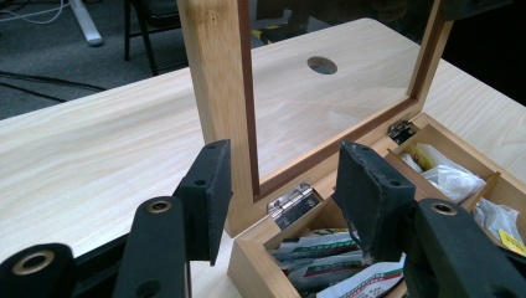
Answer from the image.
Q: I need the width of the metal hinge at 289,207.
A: 1.8 centimetres
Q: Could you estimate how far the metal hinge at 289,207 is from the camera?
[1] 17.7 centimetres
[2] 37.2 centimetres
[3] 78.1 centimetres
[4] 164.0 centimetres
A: 1
